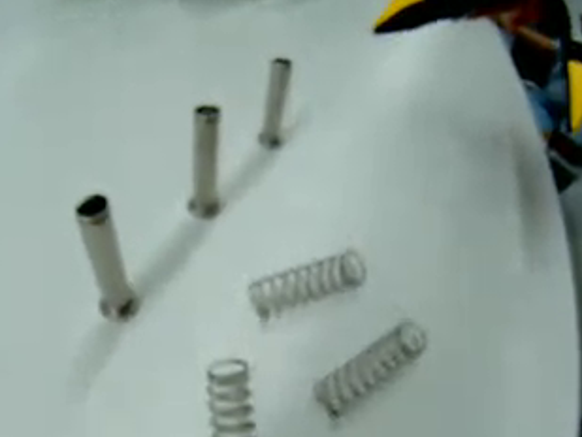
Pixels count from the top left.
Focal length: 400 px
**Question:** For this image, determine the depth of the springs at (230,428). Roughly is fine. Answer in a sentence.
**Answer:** The springs at (230,428) appears at a camera distance of 5 in.

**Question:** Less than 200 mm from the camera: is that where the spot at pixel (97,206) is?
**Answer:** Yep

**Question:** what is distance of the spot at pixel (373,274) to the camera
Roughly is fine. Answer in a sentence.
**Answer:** The distance between the lens and the spot at pixel (373,274) is 8 in.

